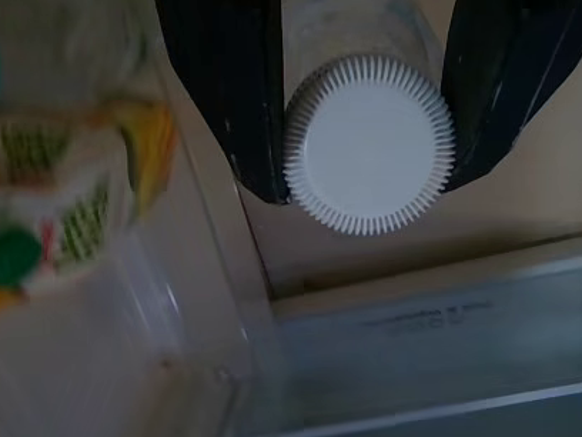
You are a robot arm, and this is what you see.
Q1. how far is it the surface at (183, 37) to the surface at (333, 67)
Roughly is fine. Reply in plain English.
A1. The real-world distance between the surface at (183, 37) and the surface at (333, 67) is approximately 2cm.

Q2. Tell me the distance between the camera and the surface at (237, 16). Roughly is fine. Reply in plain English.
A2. The distance between the camera and the surface at (237, 16) comes out to 7cm.

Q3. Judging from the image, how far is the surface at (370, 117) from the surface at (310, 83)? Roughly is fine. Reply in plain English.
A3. Straight-line distance, the surface at (370, 117) to the surface at (310, 83): 1cm.

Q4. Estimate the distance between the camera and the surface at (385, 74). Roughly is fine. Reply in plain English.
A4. Seen from the camera, the surface at (385, 74) lies at a depth of 8cm.

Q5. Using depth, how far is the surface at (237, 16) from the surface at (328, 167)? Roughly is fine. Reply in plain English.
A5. The straight-line distance between the surface at (237, 16) and the surface at (328, 167) is 3cm.

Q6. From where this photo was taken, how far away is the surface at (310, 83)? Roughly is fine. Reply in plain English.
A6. From where the picture was taken, the surface at (310, 83) is about 9cm away.

